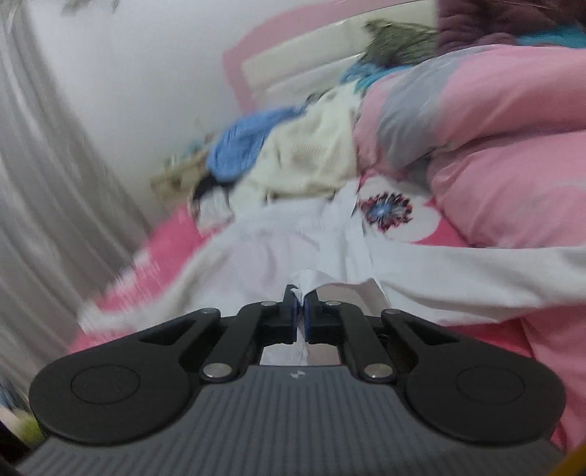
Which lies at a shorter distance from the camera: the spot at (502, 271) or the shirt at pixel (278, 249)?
The spot at (502, 271).
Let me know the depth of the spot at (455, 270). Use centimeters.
25.3 cm.
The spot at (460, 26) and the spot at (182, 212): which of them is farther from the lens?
The spot at (182, 212).
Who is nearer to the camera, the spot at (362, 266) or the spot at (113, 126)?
The spot at (362, 266).
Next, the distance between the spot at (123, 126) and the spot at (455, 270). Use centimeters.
202.1 cm.
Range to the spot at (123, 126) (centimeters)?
153.8 cm.
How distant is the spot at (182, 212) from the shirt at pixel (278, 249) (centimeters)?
62.6 cm.
